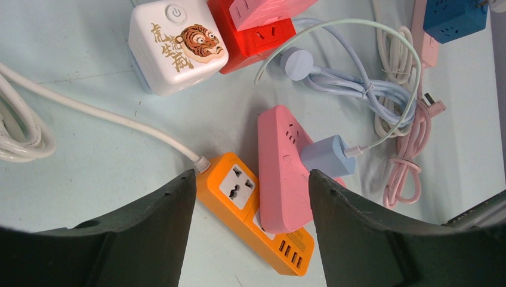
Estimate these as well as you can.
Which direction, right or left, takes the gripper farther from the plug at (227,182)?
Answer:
right
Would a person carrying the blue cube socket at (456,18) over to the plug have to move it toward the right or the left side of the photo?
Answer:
left
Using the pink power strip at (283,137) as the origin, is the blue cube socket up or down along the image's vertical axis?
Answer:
up
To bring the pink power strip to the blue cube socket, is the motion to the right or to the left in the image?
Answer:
right
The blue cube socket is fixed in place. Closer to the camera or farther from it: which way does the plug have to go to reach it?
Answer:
farther
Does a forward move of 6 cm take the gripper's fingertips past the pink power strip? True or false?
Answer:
false
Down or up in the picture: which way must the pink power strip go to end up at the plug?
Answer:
down
